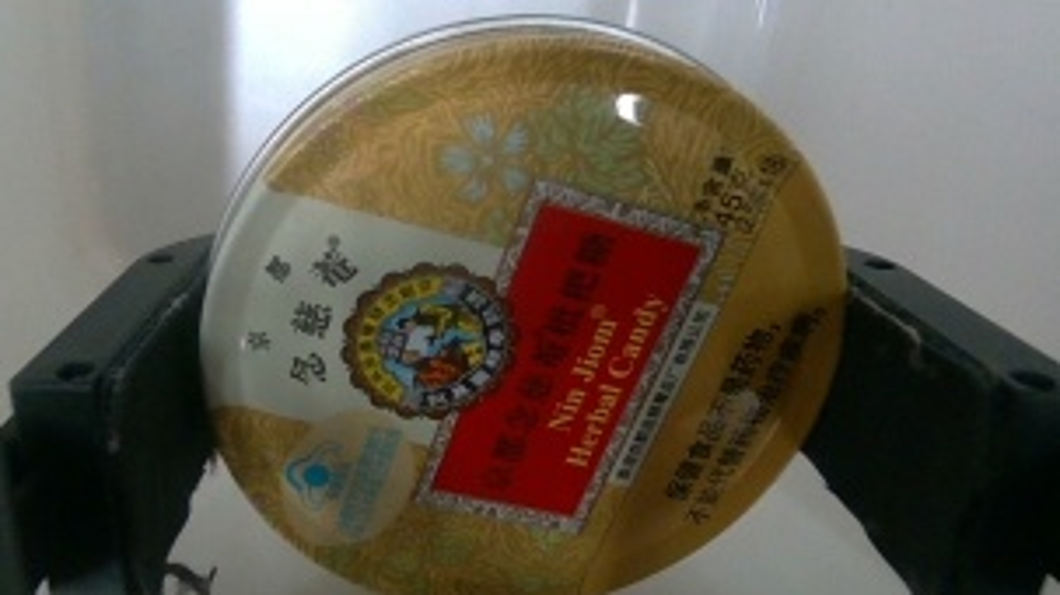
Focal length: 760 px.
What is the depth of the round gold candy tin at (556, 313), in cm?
8.1
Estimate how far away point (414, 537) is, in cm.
8.7
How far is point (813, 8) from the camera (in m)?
0.170
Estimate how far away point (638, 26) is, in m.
0.169
